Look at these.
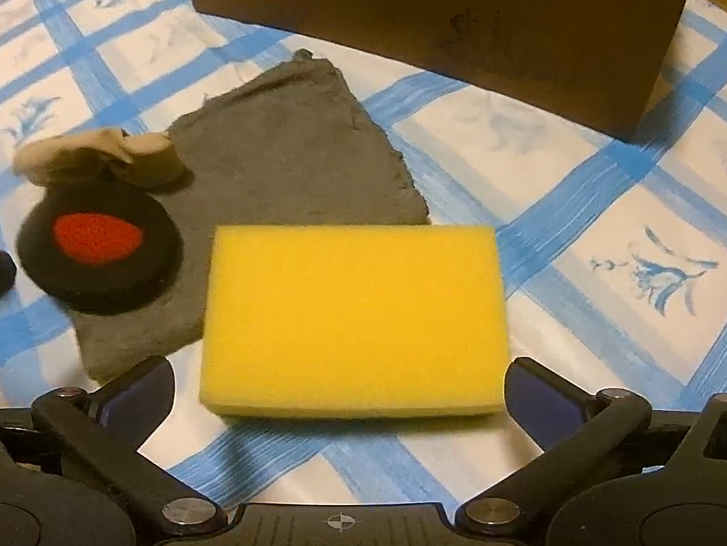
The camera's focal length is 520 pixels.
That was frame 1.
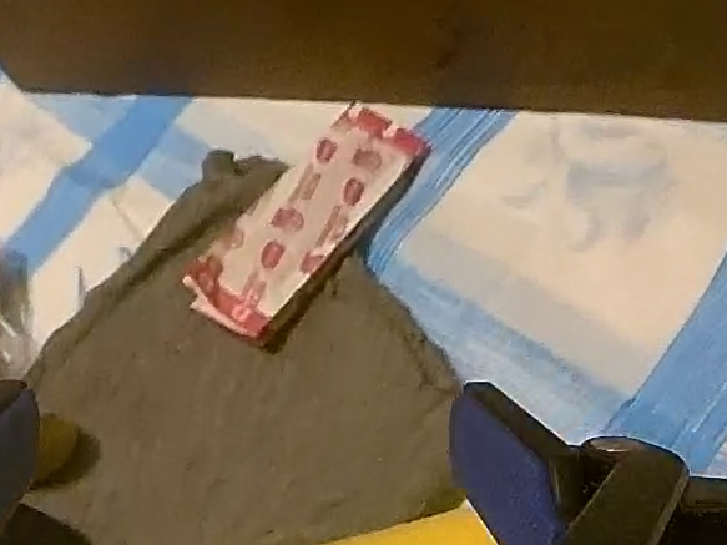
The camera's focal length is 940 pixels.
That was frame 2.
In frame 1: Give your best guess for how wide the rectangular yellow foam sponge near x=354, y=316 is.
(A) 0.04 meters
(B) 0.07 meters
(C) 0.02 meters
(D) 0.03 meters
(B) 0.07 meters

